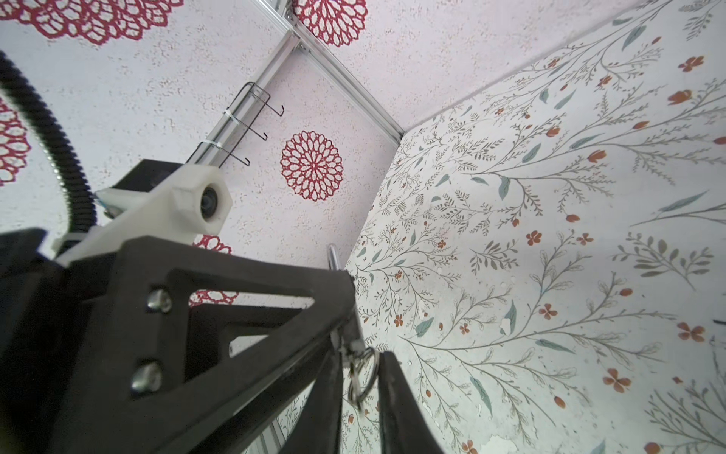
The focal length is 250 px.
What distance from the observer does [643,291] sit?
0.649ft

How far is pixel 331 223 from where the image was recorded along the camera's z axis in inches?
26.66

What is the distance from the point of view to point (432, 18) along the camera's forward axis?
49.7 centimetres

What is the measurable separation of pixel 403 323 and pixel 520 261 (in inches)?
6.88

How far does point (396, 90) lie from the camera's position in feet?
2.205

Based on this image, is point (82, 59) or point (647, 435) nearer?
point (647, 435)

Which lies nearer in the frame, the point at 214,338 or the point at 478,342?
the point at 214,338

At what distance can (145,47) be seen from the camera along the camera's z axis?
1.598 ft

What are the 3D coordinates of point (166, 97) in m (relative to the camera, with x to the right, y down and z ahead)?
(-0.384, -0.228, 0.502)

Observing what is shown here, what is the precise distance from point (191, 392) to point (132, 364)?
0.017 m

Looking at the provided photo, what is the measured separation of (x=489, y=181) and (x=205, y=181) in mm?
370

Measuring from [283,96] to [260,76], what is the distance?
6.3cm

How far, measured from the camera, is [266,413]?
0.101m

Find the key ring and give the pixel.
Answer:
[365,373]

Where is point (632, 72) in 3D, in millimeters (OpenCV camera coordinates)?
(316, -162, 294)

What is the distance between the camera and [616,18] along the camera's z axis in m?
0.353

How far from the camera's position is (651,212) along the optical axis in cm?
21.8
